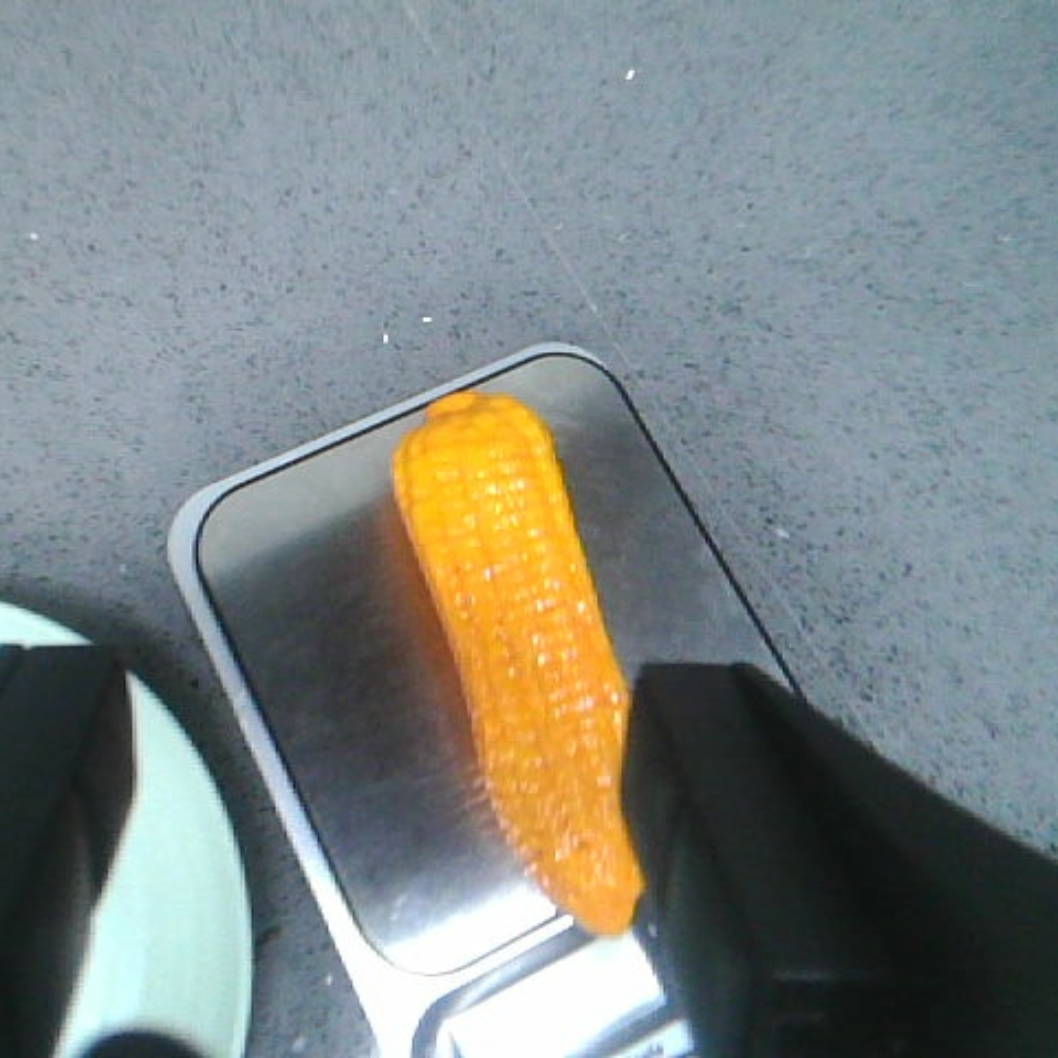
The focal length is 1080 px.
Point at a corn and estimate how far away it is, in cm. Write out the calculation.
Pixel: (479, 483)
Endpoints: (450, 394), (616, 931)
Apparent size = sqrt((616 - 450)^2 + (931 - 394)^2) = 562 px
Real size: about 13.8 cm
Distance from the camera = focal length * real size / apparent size = 1080 * 13.8 / 562 = 26.5 cm
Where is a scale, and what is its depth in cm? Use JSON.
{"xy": [298, 574], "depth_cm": 29.9}
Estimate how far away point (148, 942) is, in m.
0.292
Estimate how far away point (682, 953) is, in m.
0.092
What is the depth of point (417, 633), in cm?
29.7
